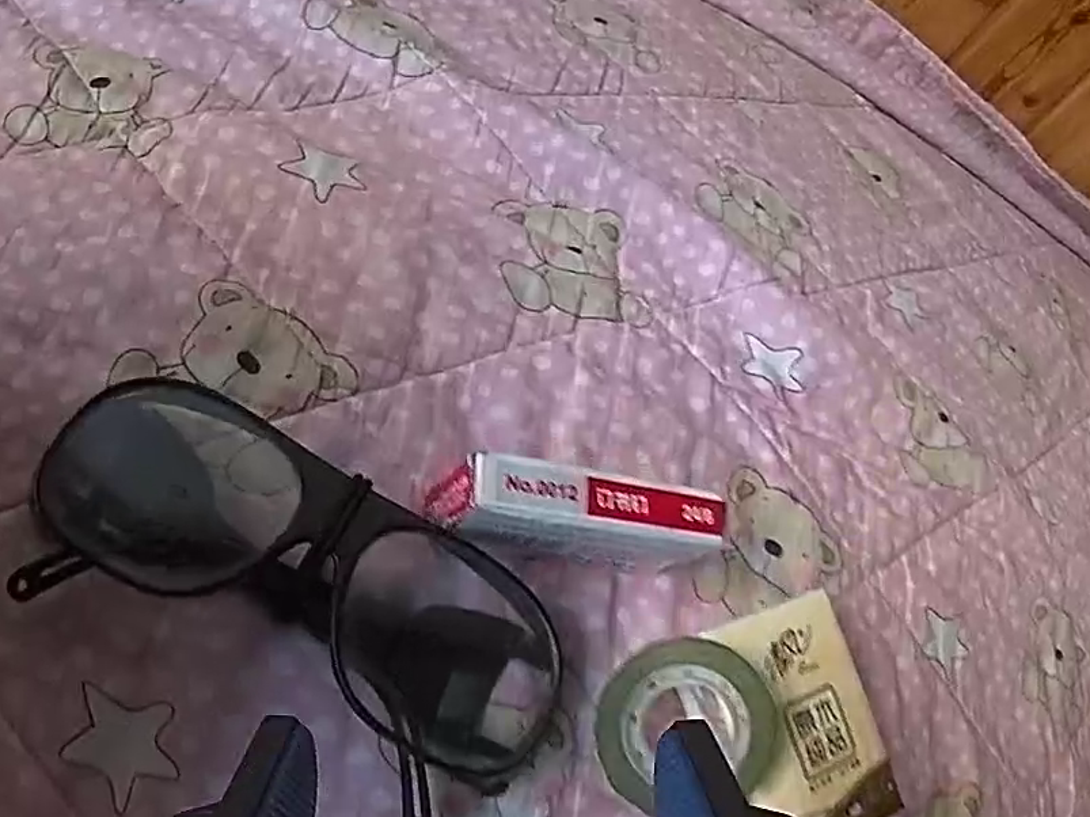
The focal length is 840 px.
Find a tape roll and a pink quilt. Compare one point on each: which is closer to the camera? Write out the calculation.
Tape roll: pixel (683, 676), depth ≈ 20.8 cm
Pink quilt: pixel (365, 99), depth ≈ 27.6 cm
Depths: 20.8 < 27.6
Closer: tape roll
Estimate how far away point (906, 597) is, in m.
0.284
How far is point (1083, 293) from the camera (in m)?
0.489
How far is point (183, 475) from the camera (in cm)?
18.3
